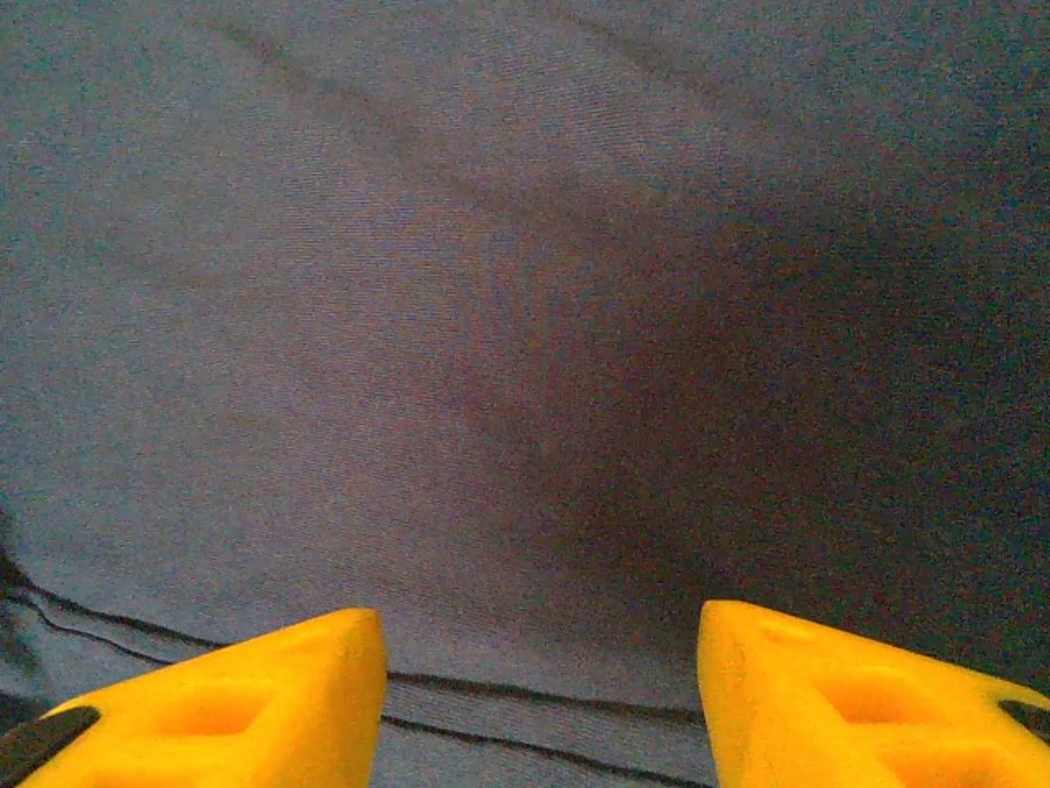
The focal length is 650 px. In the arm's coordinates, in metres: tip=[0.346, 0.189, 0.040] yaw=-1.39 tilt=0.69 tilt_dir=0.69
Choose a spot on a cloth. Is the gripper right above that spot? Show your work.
Cloth: at (527, 329)
Where the gripper would land: (597, 604)
Gap right in the picture ≈ -0.012 m
Gap up in the picture ≈ 0.052 m
Picture right, in the arm's axes = (cos(yaw), sin(yaw)) = (cos(-1.39), sin(-1.39)) = (0.180, -0.984)
Picture up, in the arm's axes = (-sin(yaw), cos(yaw)) = (0.984, 0.180)
Move = gap right × picture right + gap up × picture up = -0.012 × (0.180, -0.984) + 0.052 × (0.984, 0.180) = (0.049, 0.021) m
New position = tip + move = (0.346, 0.189) + (0.049, 0.021) = (0.395, 0.210) m
Distance to move = √(0.049² + 0.021²) = 0.053 m
Lined up (within 0.02 m)? 0.053 ≥ 0.02, so no
